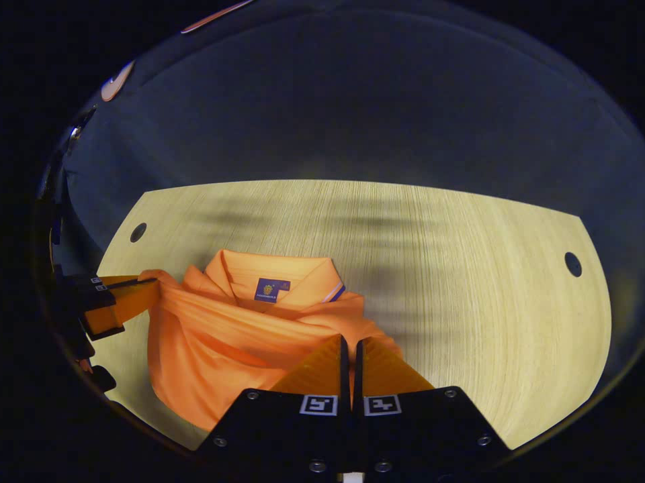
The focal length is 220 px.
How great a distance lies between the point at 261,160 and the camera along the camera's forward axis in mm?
305

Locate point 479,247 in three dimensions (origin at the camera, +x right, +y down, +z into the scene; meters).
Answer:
(0.206, 0.007, 0.231)

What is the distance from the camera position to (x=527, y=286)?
182 millimetres

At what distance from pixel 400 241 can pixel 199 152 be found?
35.0 cm

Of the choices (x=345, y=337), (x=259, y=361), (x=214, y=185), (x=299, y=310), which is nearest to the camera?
(x=345, y=337)

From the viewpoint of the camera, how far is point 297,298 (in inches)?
8.58

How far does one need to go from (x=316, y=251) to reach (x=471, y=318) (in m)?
0.203

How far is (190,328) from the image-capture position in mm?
189

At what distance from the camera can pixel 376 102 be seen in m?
0.183

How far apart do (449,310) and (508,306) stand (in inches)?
3.42

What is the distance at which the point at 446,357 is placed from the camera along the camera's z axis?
0.524 feet

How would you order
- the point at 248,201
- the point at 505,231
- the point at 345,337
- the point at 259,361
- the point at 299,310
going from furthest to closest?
the point at 248,201 → the point at 505,231 → the point at 299,310 → the point at 259,361 → the point at 345,337

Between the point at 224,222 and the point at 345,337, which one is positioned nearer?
the point at 345,337

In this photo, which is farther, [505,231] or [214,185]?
[214,185]

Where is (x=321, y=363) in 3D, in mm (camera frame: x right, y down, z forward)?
(-3, 75, 101)

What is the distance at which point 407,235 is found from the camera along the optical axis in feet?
0.851

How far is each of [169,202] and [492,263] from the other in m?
0.587

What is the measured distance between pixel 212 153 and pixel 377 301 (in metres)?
0.343

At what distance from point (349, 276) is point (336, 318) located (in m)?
0.084

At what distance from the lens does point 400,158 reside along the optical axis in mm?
259

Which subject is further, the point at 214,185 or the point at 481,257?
the point at 214,185

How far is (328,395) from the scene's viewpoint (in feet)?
0.231

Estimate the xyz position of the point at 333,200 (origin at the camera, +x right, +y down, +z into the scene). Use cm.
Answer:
(1.5, -6.7, 31.1)
